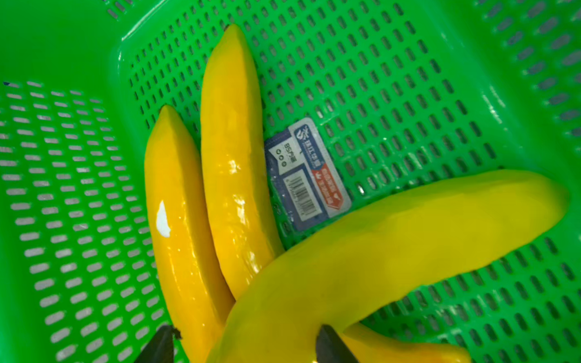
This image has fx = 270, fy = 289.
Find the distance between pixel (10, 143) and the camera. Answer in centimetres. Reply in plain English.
Close to 11.7 cm.

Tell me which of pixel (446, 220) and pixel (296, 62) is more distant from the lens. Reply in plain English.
It's pixel (296, 62).

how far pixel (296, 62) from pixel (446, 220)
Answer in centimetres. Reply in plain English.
They're about 11.2 cm apart.

